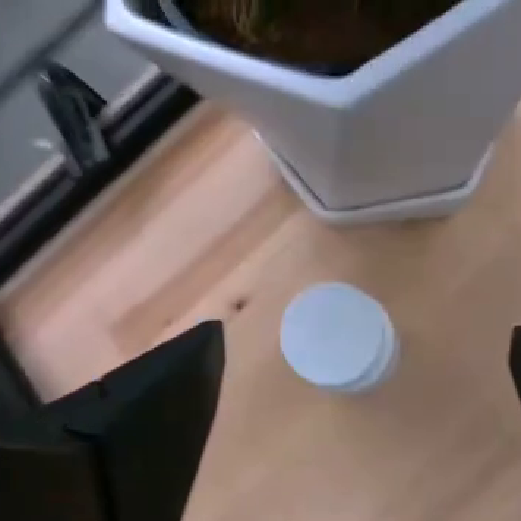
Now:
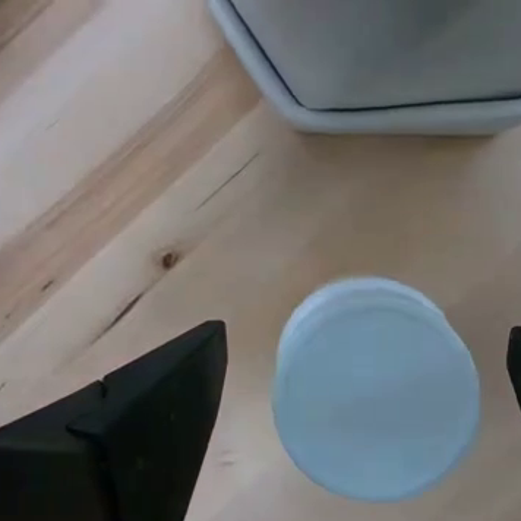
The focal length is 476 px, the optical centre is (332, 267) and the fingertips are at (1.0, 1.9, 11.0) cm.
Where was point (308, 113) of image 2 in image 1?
[328, 211]
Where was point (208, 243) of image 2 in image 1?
[263, 295]
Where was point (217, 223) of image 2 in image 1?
[269, 282]
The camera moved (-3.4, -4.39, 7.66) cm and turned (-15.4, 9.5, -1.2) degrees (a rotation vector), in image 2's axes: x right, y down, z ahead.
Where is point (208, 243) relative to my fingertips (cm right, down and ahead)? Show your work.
Match in image 1: (263, 295)
Lens distortion: small
Without the rotation = (263, 295) rotated by (15.4, -9.5, 1.2) degrees = (178, 161)
Shift in y = 161 - 243 = -82 px
Pixels from centre = 161 - 267 = -106 px
Depth = (focal length * move down - pixels from centre * move ahead) / shift = (476 * (-4.39) - (-106) * 7.66) / (-82) = (-2089.64 - (-811.96)) / (-82) = -1277.68 / (-82) = 15.6 cm
Right of the camera = (x - centre x) * depth / focal length = (208 - 332) * 15.6 / 476 = -4.1 cm
Down from the camera = (y - centre y) * depth / focal length = (243 - 267) * 15.6 / 476 = -0.8 cm
From the fingertips = (right, down, depth) - fingertips = (-4.1, -0.8, 15.6) - (1.0, 1.9, 11.0) = (-5.1, -2.7, 4.6) cm
Between the fingers? no
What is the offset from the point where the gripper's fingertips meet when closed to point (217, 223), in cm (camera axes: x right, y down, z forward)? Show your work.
Match in image 1: (269, 282)
Lens distortion: small
Without the rotation = (269, 282) rotated by (15.4, -9.5, 1.2) degrees = (184, 147)
Shift in y = 147 - 223 = -76 px
Pixels from centre = 147 - 267 = -120 px
Depth = (focal length * move down - pixels from centre * move ahead) / shift = (476 * (-4.39) - (-120) * 7.66) / (-76) = (-2089.64 - (-919.2)) / (-76) = -1170.44 / (-76) = 15.4 cm
Right of the camera = (x - centre x) * depth / focal length = (217 - 332) * 15.4 / 476 = -3.7 cm
Down from the camera = (y - centre y) * depth / focal length = (223 - 267) * 15.4 / 476 = -1.4 cm
From the fingertips = (right, down, depth) - fingertips = (-3.7, -1.4, 15.4) - (1.0, 1.9, 11.0) = (-4.7, -3.3, 4.4) cm
Between the fingers? no
